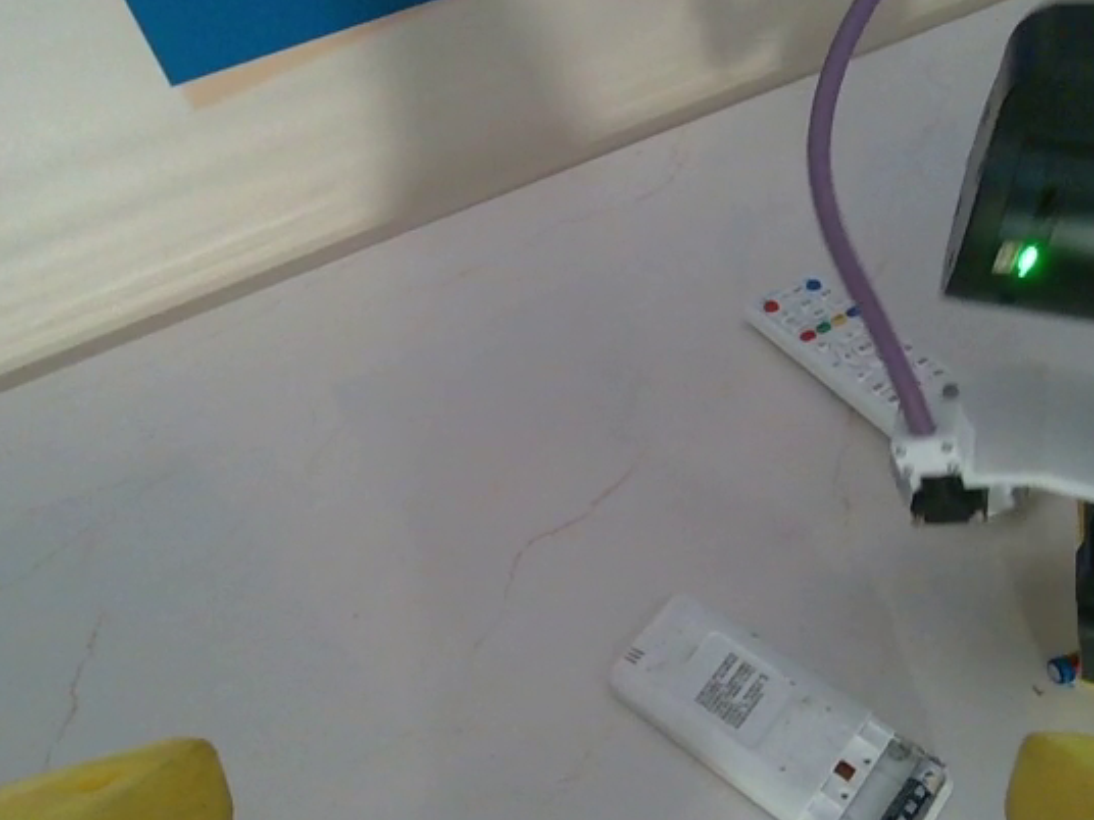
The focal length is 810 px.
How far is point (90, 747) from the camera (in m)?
0.349
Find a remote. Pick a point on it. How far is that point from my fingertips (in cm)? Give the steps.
Where the fingertips would meet: at (616, 776), depth ~ 9.4 cm
Remote: at (776, 739), depth ~ 30.0 cm
Forward = object depth - fingertip depth = 30.0 - 9.4 = 20.6 cm
Right of the fingertips ~ 6.3 cm
Down from the fingertips ~ 6.3 cm
Straight-line distance = sqrt(forward**2 + right**2 + down**2) = sqrt(20.6**2 + 6.3**2 + 6.3**2) = 22.4 cm
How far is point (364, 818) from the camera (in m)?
0.316
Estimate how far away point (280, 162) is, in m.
0.520
